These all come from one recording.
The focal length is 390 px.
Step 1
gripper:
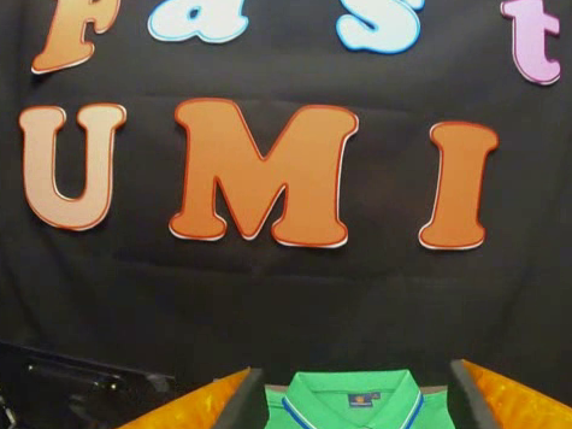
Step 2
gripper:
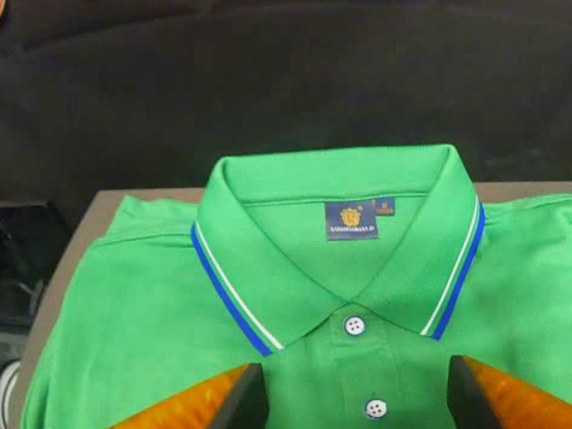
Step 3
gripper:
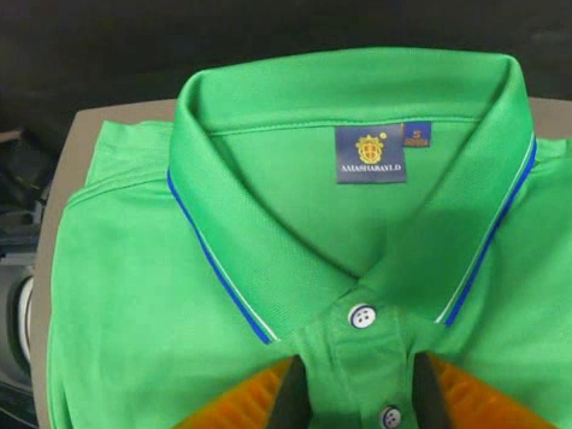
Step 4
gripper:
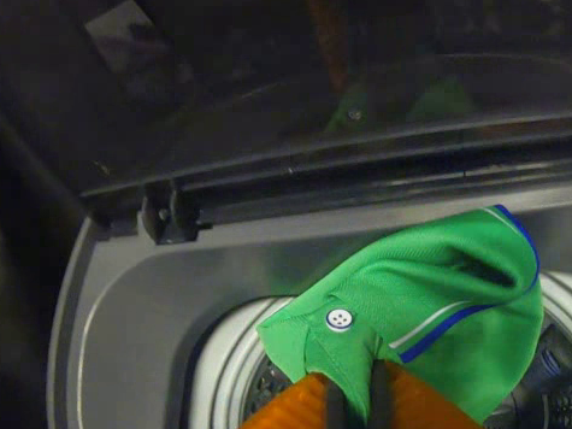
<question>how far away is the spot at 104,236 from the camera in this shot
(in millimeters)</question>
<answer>229 millimetres</answer>
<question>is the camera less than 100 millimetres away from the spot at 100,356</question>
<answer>No</answer>
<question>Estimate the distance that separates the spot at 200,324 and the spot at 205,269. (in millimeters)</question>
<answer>59 millimetres</answer>
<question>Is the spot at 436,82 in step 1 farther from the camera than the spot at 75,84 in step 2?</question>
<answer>Yes</answer>
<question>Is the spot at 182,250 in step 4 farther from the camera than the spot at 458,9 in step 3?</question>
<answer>No</answer>
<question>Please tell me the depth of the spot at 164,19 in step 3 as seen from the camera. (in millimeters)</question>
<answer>494 millimetres</answer>
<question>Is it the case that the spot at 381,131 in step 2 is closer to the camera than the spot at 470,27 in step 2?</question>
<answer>No</answer>
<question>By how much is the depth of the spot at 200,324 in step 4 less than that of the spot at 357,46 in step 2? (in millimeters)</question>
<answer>245 millimetres</answer>
